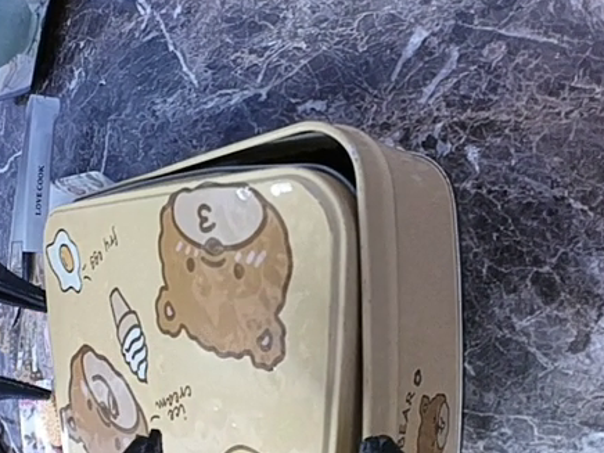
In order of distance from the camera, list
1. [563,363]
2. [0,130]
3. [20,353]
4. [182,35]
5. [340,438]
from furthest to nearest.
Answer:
[0,130] > [20,353] > [182,35] > [563,363] > [340,438]

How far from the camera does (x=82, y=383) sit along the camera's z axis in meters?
0.196

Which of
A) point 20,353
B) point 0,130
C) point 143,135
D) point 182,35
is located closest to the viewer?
point 182,35

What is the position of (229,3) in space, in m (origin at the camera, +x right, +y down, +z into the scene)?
(-0.038, -0.120, 0.235)

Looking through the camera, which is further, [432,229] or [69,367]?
[69,367]

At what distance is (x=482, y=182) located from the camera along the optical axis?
0.482 ft

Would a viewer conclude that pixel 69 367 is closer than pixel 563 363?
No

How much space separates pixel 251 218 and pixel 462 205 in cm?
7.2

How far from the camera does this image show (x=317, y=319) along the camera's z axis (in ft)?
0.363

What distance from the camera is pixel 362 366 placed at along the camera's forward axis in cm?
10.9

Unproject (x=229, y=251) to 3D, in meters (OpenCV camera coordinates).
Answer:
(-0.020, 0.007, 0.131)

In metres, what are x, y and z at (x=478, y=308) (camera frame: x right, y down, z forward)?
(0.058, 0.026, 0.146)

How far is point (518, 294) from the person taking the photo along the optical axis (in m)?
0.138

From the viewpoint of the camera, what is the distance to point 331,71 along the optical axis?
18.9 centimetres

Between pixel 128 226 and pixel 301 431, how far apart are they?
97 millimetres

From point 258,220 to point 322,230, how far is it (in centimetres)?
2.1

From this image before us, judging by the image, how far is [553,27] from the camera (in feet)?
0.427

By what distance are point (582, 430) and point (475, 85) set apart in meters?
0.116

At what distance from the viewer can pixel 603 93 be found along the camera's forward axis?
121 mm

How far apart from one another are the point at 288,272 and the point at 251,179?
0.027 meters

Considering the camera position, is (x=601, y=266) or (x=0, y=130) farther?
(x=0, y=130)

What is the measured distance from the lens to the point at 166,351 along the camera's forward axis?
0.152 m

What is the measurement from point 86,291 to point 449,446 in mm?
156
